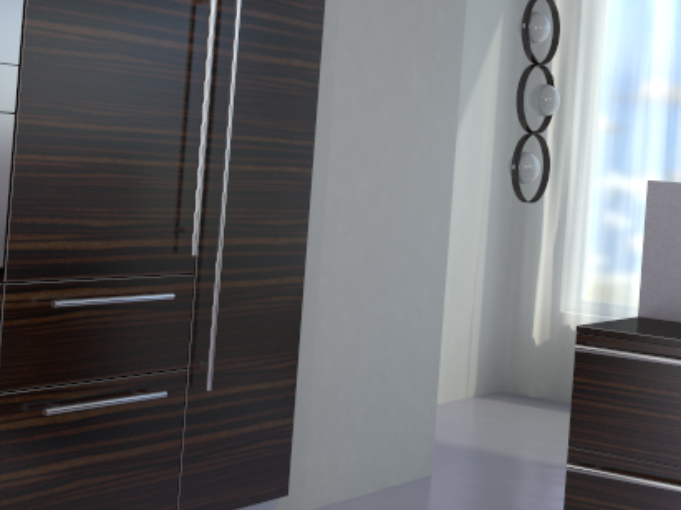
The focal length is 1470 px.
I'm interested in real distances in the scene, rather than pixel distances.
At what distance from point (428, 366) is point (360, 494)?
2.08 feet

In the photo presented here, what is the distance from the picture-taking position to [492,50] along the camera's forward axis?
8.06 m

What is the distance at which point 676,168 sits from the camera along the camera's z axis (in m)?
7.78

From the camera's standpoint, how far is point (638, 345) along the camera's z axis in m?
4.29

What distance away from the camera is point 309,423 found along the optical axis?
5.42 m

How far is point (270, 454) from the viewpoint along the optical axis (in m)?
5.14

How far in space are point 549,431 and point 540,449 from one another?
485mm

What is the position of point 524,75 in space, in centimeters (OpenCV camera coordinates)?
(89, -86, 700)

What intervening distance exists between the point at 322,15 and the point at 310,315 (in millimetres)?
1084

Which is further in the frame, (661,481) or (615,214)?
(615,214)

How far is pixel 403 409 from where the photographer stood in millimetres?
5963

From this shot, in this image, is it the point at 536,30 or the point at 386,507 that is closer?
the point at 386,507

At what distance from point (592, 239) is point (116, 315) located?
4.19 m

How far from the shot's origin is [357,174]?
5.51m

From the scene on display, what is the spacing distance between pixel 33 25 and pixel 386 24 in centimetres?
188

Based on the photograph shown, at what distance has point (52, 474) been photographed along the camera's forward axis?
427 centimetres

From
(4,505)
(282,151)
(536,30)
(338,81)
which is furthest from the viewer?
(536,30)

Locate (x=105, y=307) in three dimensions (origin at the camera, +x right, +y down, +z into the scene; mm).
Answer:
(-689, 150, 4378)

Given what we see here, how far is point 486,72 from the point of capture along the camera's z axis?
802cm

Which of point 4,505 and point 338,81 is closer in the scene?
point 4,505

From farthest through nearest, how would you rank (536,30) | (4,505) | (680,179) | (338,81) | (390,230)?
(680,179), (536,30), (390,230), (338,81), (4,505)

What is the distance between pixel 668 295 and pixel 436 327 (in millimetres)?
1542

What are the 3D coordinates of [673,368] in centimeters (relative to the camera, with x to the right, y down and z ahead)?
(96, 33, 423)
